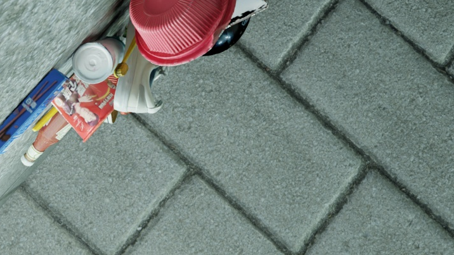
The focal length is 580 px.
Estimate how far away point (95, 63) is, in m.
1.00
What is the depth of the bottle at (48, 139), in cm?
139.6
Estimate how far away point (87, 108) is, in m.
1.13
